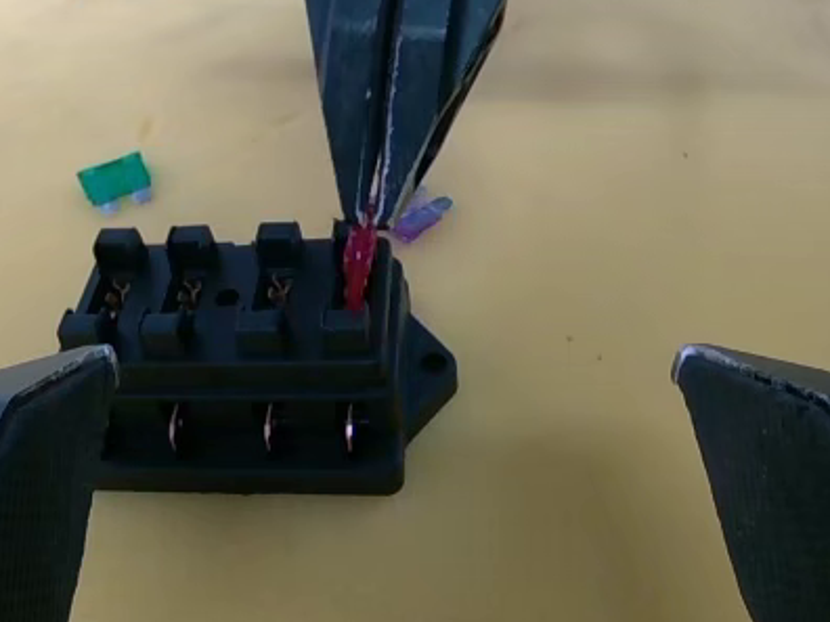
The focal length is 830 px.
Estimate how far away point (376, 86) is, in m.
0.123
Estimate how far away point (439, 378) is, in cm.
16.1
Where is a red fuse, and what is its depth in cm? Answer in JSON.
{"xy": [359, 258], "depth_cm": 14.4}
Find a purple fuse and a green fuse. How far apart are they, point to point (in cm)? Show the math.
Purple fuse: pixel (424, 218), depth ≈ 20.0 cm
Green fuse: pixel (114, 183), depth ≈ 22.4 cm
Offset across the image ≈ 8.2 cm
Depth offset = 22.4 − 20.0 = 2.4 cm
Total distance = √(offset across the image² + depth offset²) = √(8.2² + 2.4²) = 8.5 cm
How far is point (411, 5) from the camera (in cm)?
12.0
